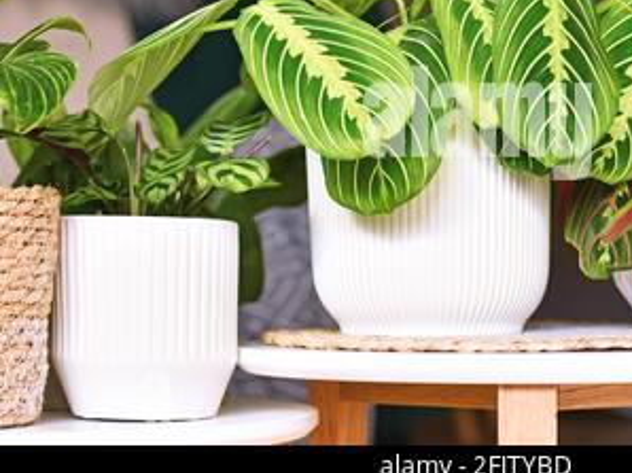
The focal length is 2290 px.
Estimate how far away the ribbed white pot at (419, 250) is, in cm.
132.7
